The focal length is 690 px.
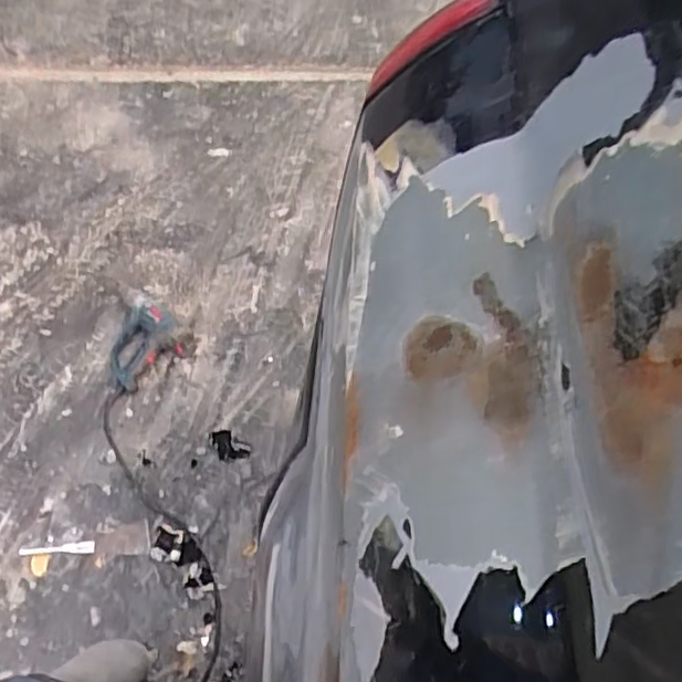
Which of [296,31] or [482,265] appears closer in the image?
[482,265]

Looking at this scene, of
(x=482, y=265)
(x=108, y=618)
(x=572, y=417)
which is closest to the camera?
(x=572, y=417)

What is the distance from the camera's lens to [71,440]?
1442 millimetres

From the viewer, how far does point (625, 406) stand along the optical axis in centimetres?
24.7

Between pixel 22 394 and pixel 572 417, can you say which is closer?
pixel 572 417

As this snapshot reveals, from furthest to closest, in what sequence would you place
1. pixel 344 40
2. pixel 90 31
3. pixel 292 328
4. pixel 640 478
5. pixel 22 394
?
pixel 344 40 → pixel 90 31 → pixel 292 328 → pixel 22 394 → pixel 640 478

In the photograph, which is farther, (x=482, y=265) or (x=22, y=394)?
(x=22, y=394)

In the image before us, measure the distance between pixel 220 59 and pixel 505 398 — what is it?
182.6 cm

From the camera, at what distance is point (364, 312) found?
0.419m

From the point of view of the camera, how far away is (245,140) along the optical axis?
1839 mm

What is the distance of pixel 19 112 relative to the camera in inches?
69.20

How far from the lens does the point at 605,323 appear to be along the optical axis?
26.9cm

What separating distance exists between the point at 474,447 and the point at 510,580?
0.061m

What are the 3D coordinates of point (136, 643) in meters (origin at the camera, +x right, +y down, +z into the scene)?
(-0.365, 0.541, 1.203)

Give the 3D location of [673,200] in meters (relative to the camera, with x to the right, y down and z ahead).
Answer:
(0.118, -0.050, 0.251)

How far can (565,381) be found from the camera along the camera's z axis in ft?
0.936

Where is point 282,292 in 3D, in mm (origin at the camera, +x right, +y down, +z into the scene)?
(-144, -119, 1689)

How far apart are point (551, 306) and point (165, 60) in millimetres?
1860

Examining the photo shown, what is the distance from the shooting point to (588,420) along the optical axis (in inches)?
10.51

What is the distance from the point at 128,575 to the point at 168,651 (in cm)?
16.4

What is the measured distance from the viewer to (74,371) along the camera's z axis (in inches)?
59.57

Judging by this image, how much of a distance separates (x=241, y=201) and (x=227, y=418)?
611 mm

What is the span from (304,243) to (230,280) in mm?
227
